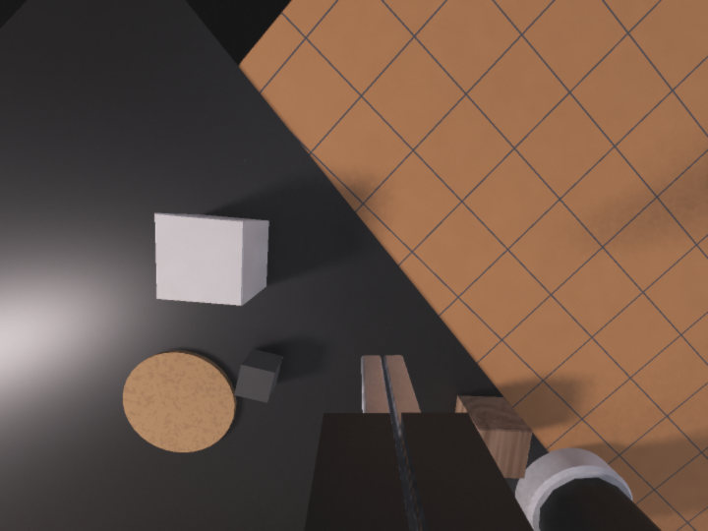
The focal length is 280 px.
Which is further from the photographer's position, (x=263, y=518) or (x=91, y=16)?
(x=263, y=518)

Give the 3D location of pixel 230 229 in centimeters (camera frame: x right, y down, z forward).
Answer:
(-7.1, -2.1, 16.0)

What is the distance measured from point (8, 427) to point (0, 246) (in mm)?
153

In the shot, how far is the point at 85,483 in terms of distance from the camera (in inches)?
9.54

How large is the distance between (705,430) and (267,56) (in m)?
0.470

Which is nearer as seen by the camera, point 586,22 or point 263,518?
point 586,22

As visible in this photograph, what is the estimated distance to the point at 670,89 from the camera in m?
0.200

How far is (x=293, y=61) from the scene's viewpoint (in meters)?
0.193

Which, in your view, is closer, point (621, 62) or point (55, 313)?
point (621, 62)

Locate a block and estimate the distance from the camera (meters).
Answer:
(258, 376), 0.202 meters

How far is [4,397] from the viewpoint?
0.749 ft

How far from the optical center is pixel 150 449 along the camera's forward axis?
9.38 inches

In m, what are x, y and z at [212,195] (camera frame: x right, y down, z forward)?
(-0.104, -0.052, 0.206)

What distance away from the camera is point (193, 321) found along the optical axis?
22.1cm

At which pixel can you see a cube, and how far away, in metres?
(500,432), 0.197 metres

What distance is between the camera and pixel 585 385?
236 mm

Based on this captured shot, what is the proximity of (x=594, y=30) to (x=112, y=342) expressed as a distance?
42.3cm

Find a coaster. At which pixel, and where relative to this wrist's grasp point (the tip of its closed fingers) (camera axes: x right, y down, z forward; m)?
(179, 401), offset (-0.154, 0.068, 0.108)

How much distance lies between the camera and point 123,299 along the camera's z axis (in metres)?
0.217

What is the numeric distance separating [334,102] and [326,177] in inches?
2.03
